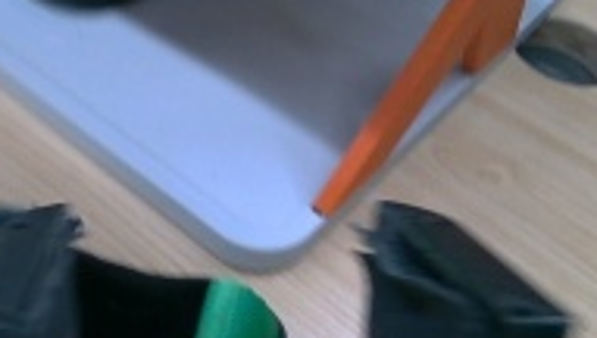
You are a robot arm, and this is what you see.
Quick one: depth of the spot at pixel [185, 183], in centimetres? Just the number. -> 23.9
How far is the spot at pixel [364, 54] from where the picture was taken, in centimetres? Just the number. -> 30.3
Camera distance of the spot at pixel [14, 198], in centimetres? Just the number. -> 23.3
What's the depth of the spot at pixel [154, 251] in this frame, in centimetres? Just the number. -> 23.1
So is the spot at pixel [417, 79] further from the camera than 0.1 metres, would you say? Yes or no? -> yes
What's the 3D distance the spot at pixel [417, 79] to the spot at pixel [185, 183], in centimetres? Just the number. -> 8.4
